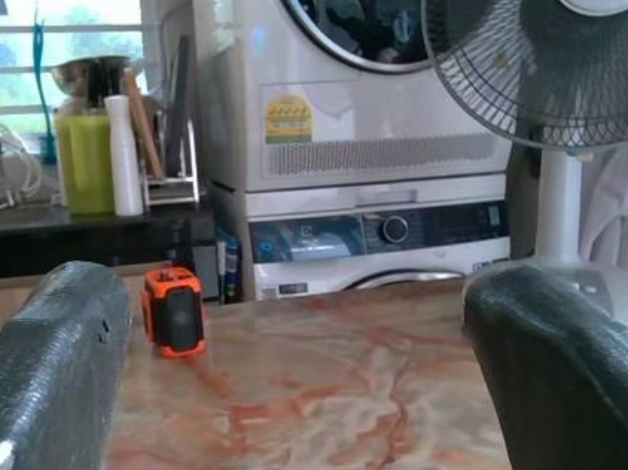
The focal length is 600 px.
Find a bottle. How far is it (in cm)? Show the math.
Location: (128, 200)
Edge pixels: (118, 95), (130, 216)
Size in pixels = sqrt((130 - 118)^2 + (216 - 95)^2) = 122 px
True size ≈ 23.0 cm
Depth = focal length * true size / size in pixels = 600 * 23.0 / 122 = 113.1 cm
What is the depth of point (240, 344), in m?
0.739
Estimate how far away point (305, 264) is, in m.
1.125
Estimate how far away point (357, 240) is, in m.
1.139
